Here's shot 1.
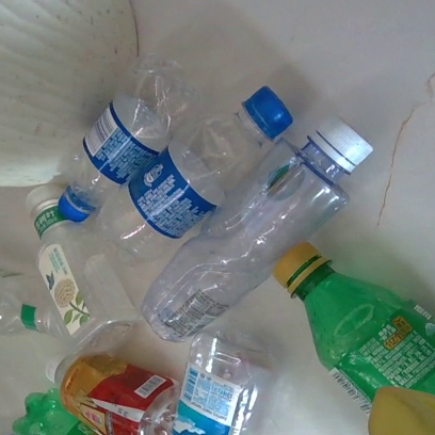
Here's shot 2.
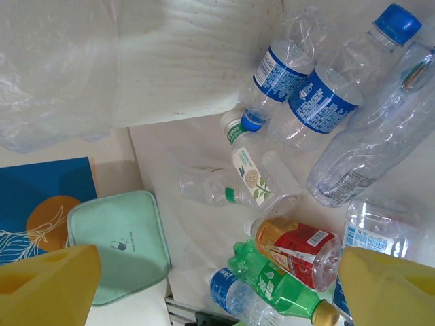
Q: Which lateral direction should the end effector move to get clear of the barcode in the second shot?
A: Left
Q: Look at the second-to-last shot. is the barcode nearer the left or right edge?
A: Left
